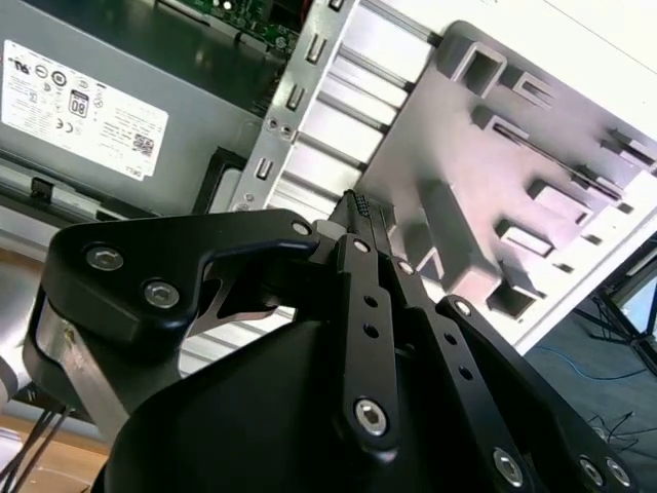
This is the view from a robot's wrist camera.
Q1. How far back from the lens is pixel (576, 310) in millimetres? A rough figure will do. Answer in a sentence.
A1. Pixel (576, 310) lies at roughly 1247 mm from the camera.

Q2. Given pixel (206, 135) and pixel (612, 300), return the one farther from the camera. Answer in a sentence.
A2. Checking pixel (206, 135) against pixel (612, 300), the farther from the camera turns out to be pixel (612, 300).

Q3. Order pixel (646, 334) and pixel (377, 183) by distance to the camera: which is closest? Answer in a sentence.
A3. Looking at pixel (646, 334) and pixel (377, 183), the camera sits closer to pixel (377, 183).

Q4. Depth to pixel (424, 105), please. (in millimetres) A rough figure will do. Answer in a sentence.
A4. From where the picture was taken, pixel (424, 105) is about 338 mm away.

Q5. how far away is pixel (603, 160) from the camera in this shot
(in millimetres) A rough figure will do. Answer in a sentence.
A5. Pixel (603, 160) sits 355 mm from the camera.

